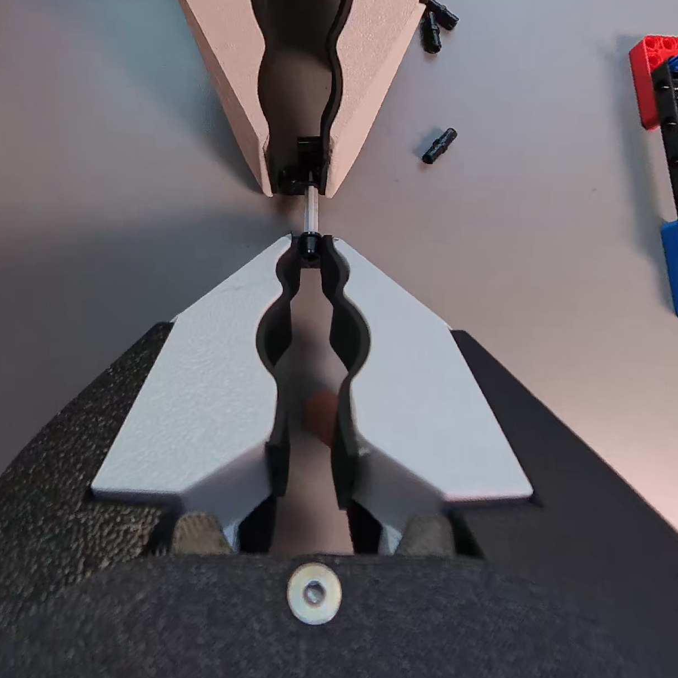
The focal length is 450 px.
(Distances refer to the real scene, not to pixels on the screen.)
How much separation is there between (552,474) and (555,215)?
5.32 inches

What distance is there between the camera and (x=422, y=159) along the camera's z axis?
0.549 feet

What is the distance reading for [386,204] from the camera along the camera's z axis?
16.4cm

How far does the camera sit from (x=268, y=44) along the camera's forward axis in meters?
0.12

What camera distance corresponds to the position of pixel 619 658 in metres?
0.05

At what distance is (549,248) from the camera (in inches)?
6.82

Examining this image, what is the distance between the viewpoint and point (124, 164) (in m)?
0.15

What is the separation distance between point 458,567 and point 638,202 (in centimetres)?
18.3

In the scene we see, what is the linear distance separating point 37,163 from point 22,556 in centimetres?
14.0

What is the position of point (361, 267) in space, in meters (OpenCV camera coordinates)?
(0.006, -0.020, 0.114)

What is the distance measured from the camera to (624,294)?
0.18m

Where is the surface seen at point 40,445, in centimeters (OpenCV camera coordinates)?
(-4.7, 1.6, 7.0)

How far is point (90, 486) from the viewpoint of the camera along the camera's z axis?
0.07 meters

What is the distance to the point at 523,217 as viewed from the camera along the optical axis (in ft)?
0.56

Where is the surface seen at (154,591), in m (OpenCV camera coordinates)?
(-0.021, 0.027, 0.053)
